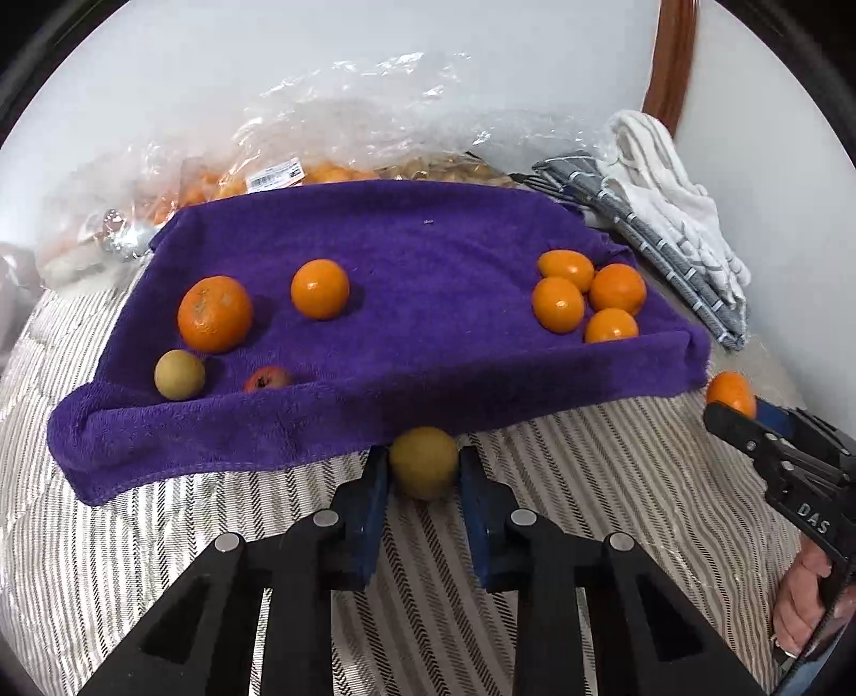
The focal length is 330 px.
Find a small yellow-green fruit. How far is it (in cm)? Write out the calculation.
Position in the image: (423, 455)
Opposite edges: (423, 426), (423, 500)
Size in pixels = 500 − 426 = 74 px
Actual size ≈ 2.7 cm
Depth = focal length × actual size ÷ size in pixels = 330 × 2.7 ÷ 74 = 12.0 cm
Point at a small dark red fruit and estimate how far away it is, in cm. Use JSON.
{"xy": [266, 378], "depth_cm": 11.8}
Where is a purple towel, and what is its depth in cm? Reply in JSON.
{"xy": [438, 339], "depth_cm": 17.1}
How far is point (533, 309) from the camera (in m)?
0.188
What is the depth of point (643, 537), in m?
0.114
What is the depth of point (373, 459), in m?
0.109
